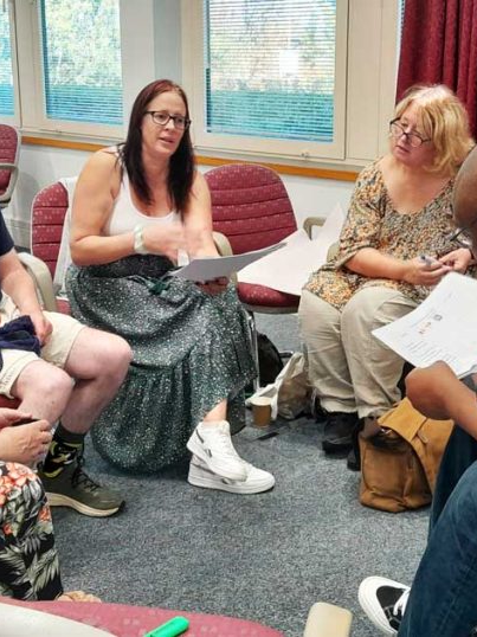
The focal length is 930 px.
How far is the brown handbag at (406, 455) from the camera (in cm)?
252.9
